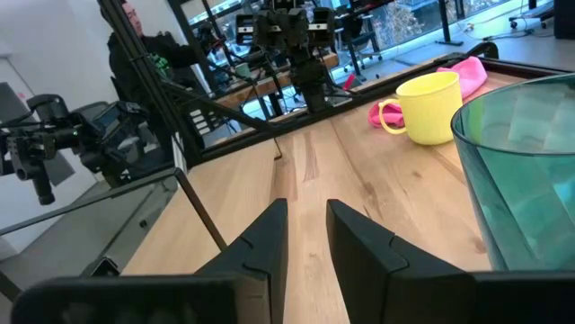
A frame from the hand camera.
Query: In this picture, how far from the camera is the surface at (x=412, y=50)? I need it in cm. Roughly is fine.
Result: About 430 centimetres
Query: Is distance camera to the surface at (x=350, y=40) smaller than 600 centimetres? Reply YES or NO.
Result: YES
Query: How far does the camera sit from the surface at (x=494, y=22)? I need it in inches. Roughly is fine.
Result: About 154 inches
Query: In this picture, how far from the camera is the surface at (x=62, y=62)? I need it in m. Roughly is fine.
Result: About 3.50 metres
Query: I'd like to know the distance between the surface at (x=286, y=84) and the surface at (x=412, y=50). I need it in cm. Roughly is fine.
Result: About 339 centimetres
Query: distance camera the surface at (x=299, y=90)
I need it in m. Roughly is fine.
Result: About 0.74 metres
